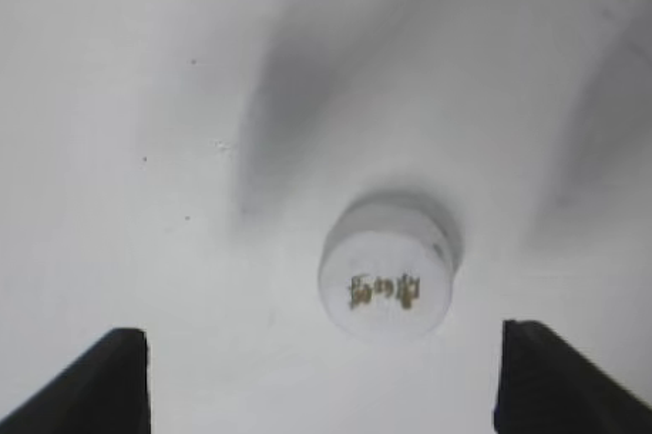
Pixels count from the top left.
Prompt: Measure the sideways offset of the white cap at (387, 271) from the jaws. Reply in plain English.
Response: The side-to-side move that centers the gripper on the white cap at (387, 271) is 1.4cm to the right.

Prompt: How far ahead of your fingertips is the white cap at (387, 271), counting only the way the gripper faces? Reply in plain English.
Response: Counting only the direction the gripper points, the white cap at (387, 271) is ahead of the jaw tips by 2.8cm.

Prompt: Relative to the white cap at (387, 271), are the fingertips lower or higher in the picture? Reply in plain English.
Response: In the picture, the fingertips appear lower than the white cap at (387, 271).

